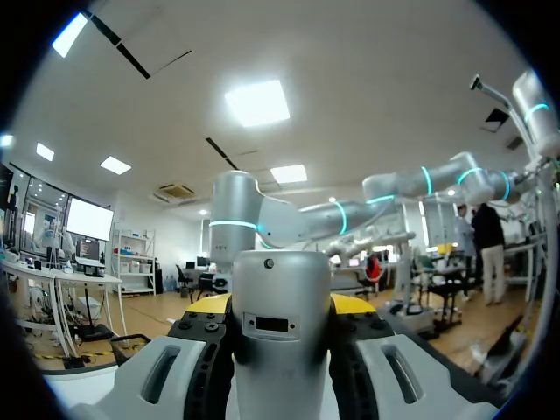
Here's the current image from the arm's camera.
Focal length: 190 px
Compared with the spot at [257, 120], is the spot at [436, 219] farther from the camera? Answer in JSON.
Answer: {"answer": true}
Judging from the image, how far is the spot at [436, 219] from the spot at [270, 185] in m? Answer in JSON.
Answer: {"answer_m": 4.35}
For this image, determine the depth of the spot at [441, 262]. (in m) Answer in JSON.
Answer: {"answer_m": 3.15}
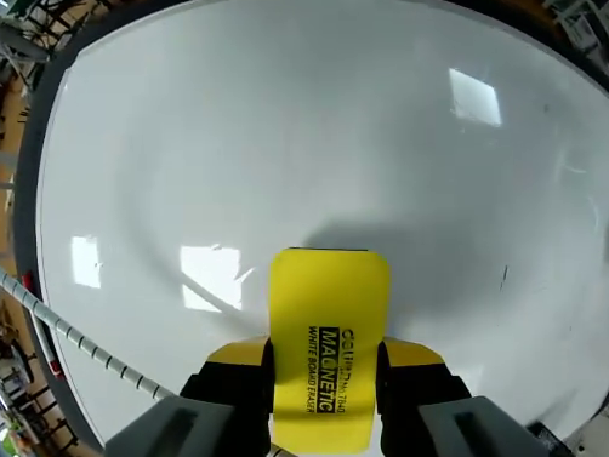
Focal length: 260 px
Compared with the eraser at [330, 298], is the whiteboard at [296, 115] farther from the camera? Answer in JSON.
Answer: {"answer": true}
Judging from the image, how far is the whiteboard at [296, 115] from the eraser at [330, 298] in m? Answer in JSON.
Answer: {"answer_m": 0.11}
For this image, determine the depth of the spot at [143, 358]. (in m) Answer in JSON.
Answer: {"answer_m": 0.16}
